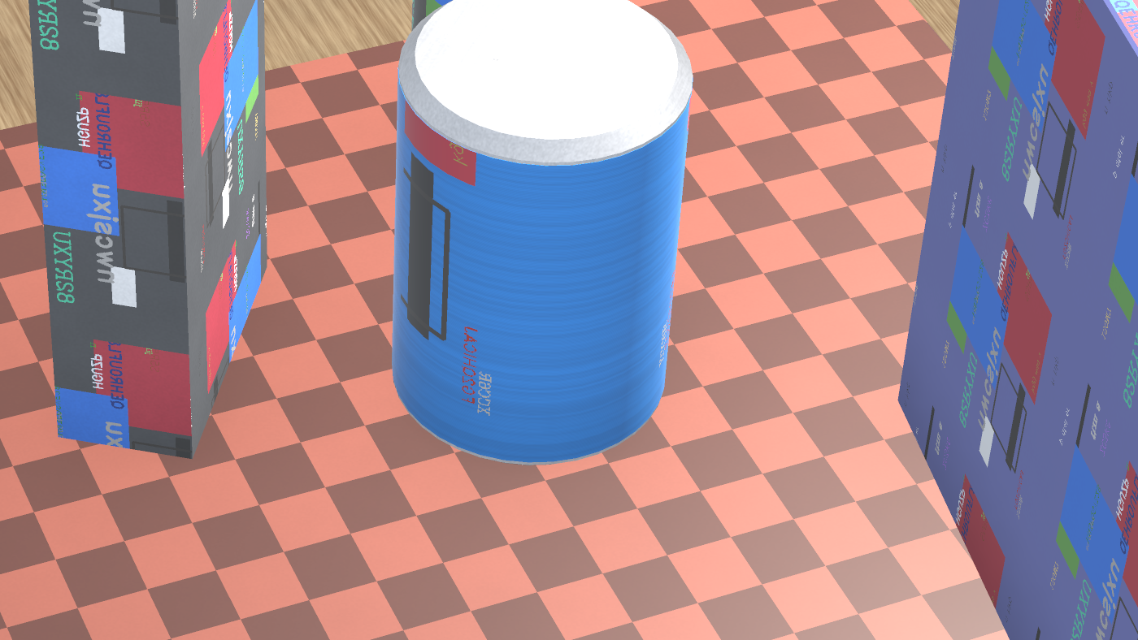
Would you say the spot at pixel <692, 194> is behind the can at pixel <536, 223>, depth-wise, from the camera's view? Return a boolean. true
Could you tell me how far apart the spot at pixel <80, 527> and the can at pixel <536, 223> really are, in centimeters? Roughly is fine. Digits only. 14
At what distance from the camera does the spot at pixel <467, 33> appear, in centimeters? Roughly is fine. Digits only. 86
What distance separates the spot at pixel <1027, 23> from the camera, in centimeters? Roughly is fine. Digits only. 79
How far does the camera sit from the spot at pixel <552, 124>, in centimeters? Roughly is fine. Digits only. 83
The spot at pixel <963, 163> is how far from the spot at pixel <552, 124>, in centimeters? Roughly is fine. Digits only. 10
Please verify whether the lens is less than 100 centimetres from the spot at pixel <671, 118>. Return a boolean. true
